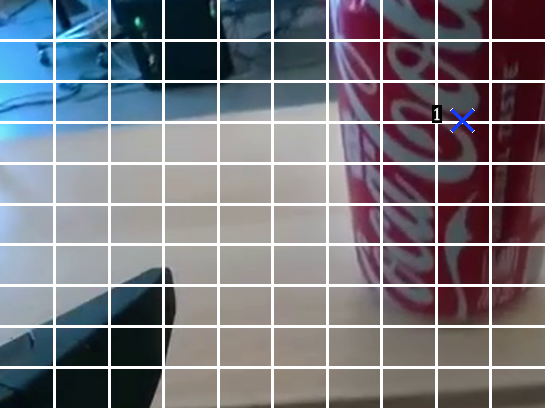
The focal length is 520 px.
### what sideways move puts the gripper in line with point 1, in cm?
Something like 2.1 cm right.

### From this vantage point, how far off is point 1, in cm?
The camera is 12.3 cm from point 1.

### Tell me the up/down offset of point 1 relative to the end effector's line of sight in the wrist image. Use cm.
3.1 cm up.

